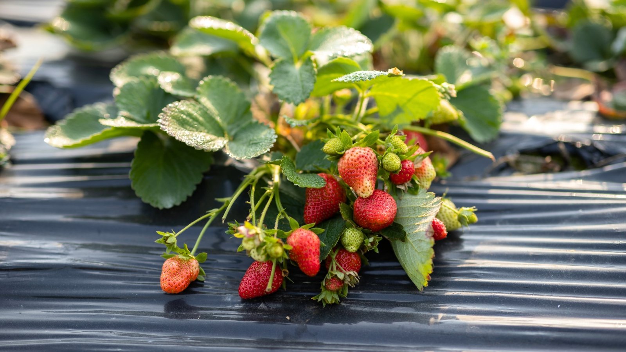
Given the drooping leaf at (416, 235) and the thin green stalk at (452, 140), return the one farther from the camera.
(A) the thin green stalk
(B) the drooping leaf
A

